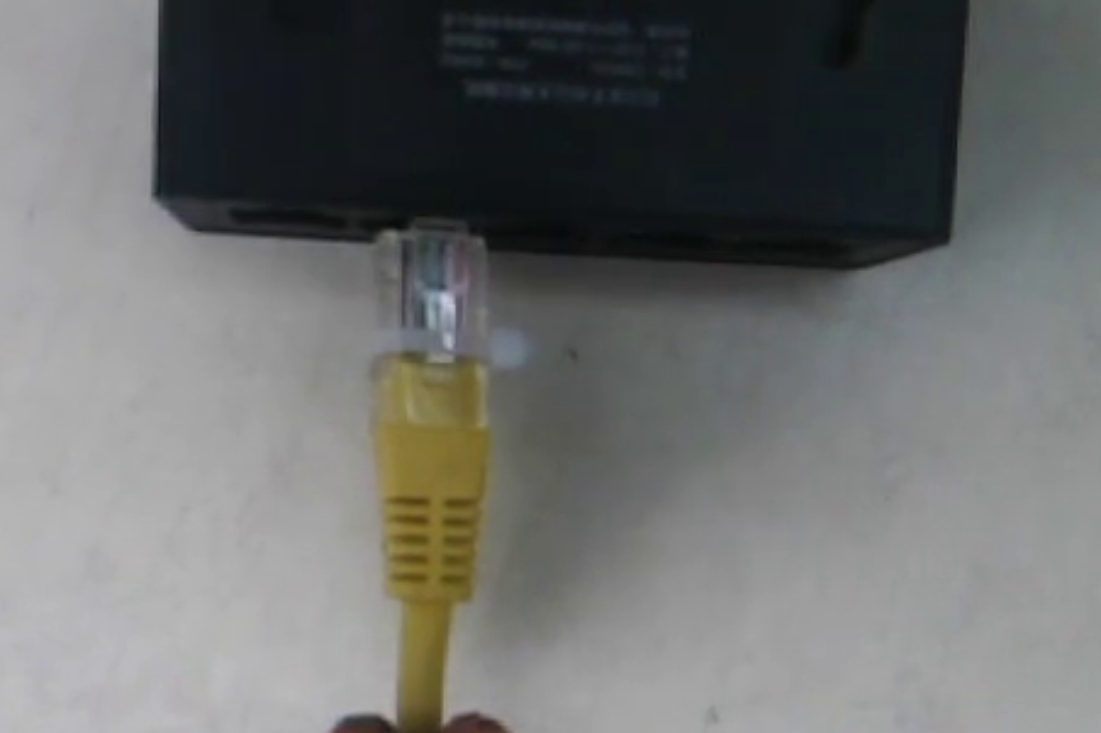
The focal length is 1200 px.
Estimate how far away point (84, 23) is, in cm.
14.1
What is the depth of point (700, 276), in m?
0.145
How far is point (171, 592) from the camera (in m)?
0.146
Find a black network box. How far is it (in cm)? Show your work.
Position in the image: (651, 105)
Opposite edges: (159, 110), (958, 110)
Apparent size = 958 - 159 = 799 px
True size ≈ 7.9 cm
Depth = focal length × true size / apparent size = 1200 × 7.9 / 799 = 11.9 cm
